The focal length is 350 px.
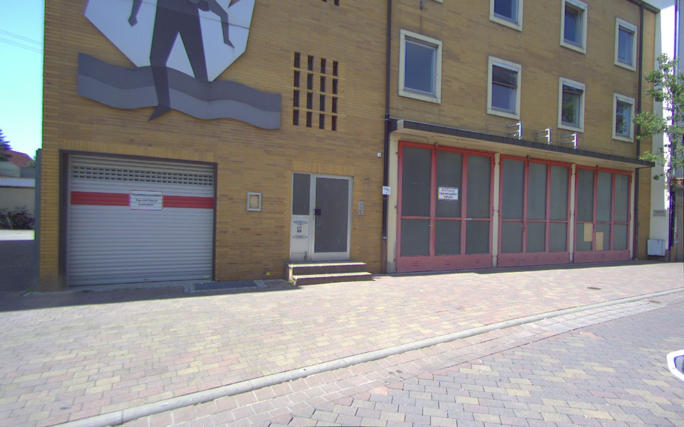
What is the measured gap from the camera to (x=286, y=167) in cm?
810

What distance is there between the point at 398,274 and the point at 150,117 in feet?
21.3

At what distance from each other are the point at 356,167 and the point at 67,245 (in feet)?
20.4

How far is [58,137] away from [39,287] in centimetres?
259

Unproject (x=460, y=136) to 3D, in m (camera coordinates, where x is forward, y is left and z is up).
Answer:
(9.86, -3.25, 2.16)

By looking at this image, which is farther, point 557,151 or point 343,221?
point 557,151

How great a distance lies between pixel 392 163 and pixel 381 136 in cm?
75

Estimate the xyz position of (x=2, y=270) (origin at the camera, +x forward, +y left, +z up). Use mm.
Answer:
(7946, 7747, -1191)

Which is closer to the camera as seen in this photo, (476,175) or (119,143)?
(119,143)

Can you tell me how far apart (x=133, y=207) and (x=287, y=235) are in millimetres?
3172

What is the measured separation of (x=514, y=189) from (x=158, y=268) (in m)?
10.4

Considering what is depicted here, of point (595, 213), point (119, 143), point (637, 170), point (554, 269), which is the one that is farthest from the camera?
point (637, 170)

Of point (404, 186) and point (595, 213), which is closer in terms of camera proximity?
point (404, 186)

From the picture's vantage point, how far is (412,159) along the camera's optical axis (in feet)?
31.5

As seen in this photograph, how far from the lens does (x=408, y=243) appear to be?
9591 mm

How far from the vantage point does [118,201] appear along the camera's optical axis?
22.8ft

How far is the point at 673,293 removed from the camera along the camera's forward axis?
7.87 meters

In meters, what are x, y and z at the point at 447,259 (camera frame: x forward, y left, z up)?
(10.18, -2.97, -1.22)

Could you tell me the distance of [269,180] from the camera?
7.94 m

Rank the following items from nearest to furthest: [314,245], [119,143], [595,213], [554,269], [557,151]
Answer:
[119,143] < [314,245] < [554,269] < [557,151] < [595,213]

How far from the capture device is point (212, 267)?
741 cm

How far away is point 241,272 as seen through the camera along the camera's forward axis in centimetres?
775

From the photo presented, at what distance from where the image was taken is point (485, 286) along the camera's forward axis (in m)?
7.58
